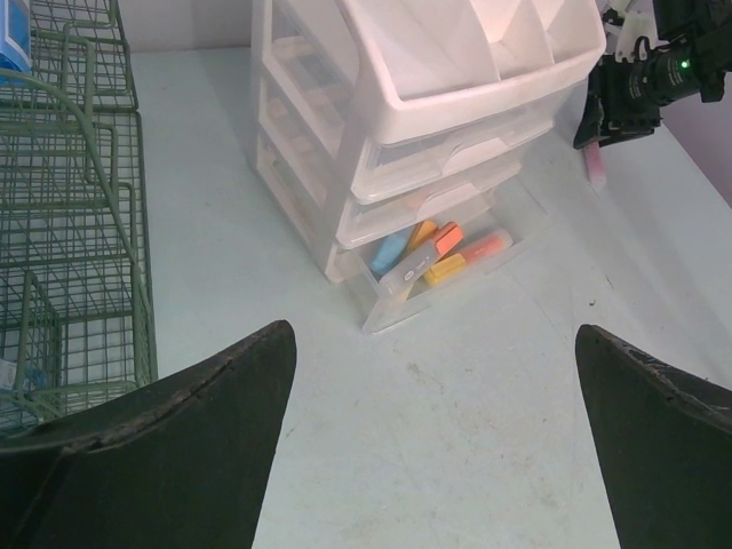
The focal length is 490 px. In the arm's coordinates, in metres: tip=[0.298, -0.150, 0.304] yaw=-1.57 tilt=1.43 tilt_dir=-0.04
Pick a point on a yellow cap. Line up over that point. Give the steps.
Yellow cap: at (453, 263)
Spot straight below the gripper: (316, 481)
Error right in the picture ≈ 0.109 m
Error up in the picture ≈ 0.210 m
Picture right, in the arm's axes = (cos(yaw), sin(yaw)) = (cos(-1.57), sin(-1.57)) = (0.001, -1.000)
Picture up, in the arm's axes = (-sin(yaw), cos(yaw)) = (1.000, 0.001)
Move = error right × picture right + error up × picture up = 0.109 × (0.001, -1.000) + 0.210 × (1.000, 0.001) = (0.210, -0.109) m
Target = tip + move = (0.298, -0.150) + (0.210, -0.109) = (0.508, -0.259) m
Length of the move = √(0.210² + (-0.109)²) = 0.237 m
Already lined up (within 0.02 m)? 0.237 ≥ 0.02, so no
